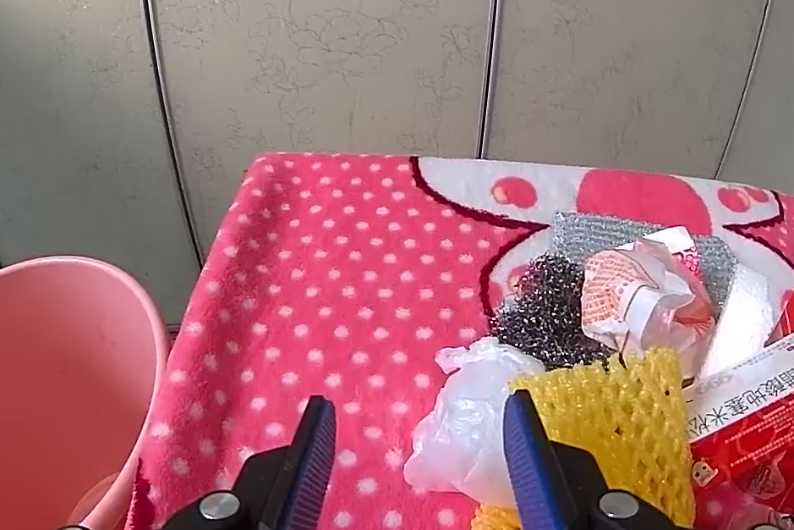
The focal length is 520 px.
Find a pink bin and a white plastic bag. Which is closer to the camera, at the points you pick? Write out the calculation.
Pink bin: at (2, 418), depth ≈ 28.3 cm
White plastic bag: at (460, 436), depth ≈ 16.1 cm
Compare the depths: 16.1 < 28.3
Closer: white plastic bag
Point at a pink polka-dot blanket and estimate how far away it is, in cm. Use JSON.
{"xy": [331, 292], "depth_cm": 26.9}
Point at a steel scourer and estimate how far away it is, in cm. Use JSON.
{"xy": [535, 299], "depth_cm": 22.9}
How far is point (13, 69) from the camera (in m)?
0.460
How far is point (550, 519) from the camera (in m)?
0.077
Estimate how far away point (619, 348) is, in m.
0.199
